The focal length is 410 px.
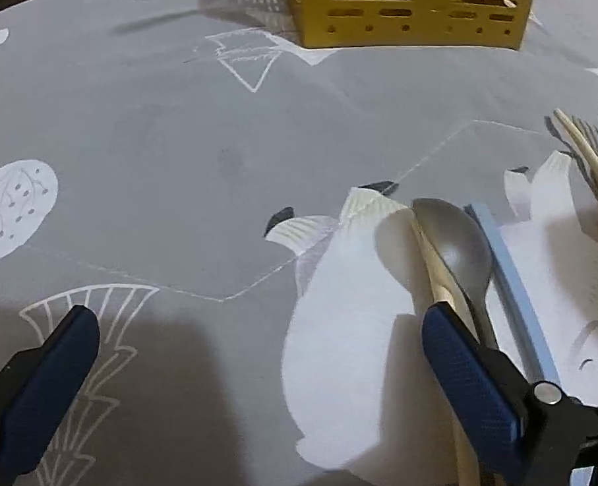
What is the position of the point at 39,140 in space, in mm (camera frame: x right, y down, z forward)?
(-129, -49, 169)

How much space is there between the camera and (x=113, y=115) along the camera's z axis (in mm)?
177

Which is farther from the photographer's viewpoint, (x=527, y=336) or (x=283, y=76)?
(x=283, y=76)

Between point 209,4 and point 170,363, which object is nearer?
point 170,363

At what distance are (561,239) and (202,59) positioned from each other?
19.6 cm

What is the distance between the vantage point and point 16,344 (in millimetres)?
114

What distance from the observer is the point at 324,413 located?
109 millimetres

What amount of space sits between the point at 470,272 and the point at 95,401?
12.4 centimetres

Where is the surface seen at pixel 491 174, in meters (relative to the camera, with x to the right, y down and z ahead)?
(0.082, -0.027, 0.158)

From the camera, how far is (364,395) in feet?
0.367

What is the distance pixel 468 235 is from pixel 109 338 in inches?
4.83

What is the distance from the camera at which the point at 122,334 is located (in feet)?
0.394

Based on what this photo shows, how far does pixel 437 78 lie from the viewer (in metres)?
0.195

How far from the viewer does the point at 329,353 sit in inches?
4.70

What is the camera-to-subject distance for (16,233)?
0.456 feet

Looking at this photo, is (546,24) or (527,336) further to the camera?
(546,24)

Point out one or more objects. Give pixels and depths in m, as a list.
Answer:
- table (141, 145): 0.166 m

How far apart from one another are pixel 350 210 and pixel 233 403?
0.259ft
